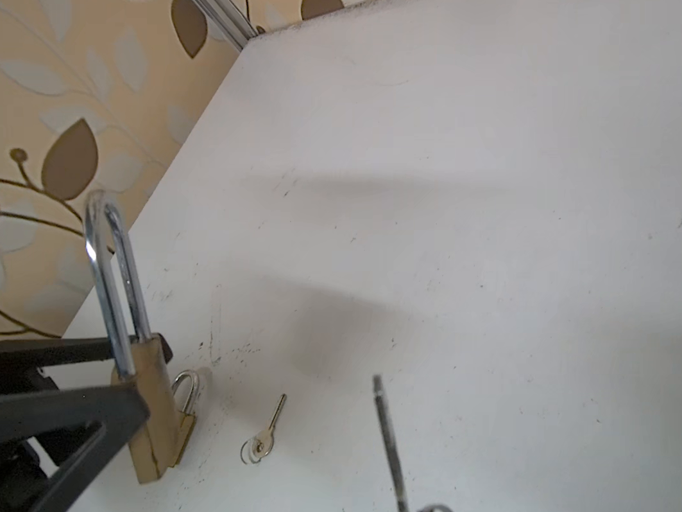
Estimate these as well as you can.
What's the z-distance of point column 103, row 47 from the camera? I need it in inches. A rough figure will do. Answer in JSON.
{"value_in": 28}
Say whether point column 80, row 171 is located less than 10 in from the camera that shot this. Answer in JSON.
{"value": false}
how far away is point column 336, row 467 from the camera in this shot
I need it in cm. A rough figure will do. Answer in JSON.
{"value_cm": 27}
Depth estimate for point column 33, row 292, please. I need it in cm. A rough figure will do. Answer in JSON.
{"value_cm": 68}
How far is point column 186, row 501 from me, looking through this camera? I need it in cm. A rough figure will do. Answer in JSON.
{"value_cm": 34}
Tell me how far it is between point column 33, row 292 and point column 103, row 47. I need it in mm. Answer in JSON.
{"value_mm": 341}
